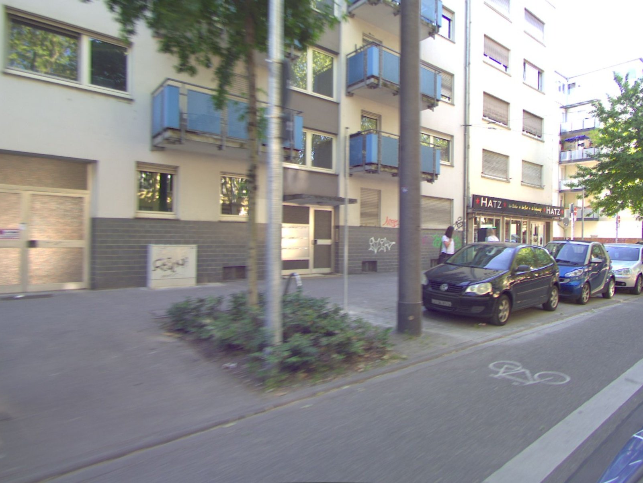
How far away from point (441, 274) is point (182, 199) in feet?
22.6

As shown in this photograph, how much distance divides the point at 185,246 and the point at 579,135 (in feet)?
135

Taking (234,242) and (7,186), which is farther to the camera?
(234,242)

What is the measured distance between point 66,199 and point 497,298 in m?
9.53

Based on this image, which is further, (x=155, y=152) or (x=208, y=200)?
(x=208, y=200)

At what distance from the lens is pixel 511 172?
2116 cm

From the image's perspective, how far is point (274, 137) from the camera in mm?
4536

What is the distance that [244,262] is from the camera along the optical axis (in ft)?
38.3

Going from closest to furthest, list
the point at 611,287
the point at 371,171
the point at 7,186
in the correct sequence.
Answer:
1. the point at 7,186
2. the point at 611,287
3. the point at 371,171

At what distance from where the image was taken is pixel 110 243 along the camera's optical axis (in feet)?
31.4

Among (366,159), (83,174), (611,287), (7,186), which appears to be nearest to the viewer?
(7,186)

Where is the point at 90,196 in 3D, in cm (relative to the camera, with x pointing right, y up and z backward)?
(-550, 103, -955)

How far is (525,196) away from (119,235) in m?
20.5

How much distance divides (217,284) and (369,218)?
6612 millimetres

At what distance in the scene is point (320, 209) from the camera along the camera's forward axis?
1376 centimetres

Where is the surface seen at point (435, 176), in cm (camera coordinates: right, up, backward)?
(432, 236, -1503)

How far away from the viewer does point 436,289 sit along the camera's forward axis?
7.42 meters

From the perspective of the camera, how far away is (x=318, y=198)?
12.2 m

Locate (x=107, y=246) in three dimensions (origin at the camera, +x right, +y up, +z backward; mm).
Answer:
(-5084, -114, -9534)

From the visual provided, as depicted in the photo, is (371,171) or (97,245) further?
(371,171)

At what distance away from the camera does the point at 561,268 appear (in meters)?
8.84

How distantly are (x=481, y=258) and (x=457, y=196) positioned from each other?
9.49 meters

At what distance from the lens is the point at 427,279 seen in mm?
7795
